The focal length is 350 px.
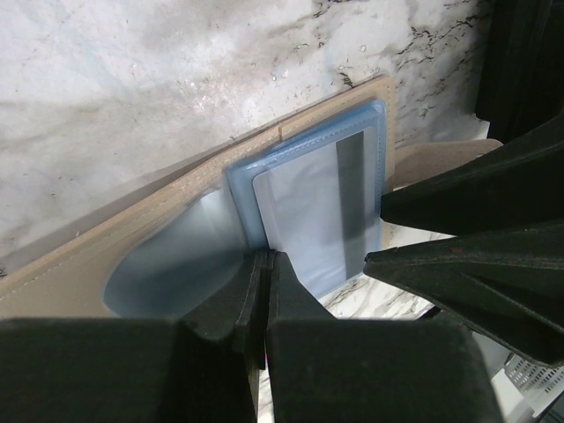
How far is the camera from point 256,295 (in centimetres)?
9.6

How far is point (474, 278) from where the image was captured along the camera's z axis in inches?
5.04

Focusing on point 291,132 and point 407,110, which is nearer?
point 291,132

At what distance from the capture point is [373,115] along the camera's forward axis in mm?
139

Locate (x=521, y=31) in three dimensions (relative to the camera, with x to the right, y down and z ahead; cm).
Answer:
(9.7, -7.6, 14.0)

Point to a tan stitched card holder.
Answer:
[132, 233]

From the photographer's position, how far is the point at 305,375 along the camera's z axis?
0.031 meters

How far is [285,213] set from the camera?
0.459 feet

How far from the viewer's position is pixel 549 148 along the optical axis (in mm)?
124

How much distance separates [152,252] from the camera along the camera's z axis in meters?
0.119

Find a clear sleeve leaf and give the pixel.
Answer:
(172,260)

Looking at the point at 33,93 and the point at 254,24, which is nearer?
the point at 33,93

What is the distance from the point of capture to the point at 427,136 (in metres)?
0.186

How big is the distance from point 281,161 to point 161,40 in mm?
55

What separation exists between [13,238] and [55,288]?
0.79 inches

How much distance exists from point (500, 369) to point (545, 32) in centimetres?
97.4

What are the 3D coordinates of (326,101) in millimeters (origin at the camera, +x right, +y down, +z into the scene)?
(16, -44, 134)

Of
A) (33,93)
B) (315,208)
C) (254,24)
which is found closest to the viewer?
(33,93)

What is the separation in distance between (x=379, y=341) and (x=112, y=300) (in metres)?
0.111
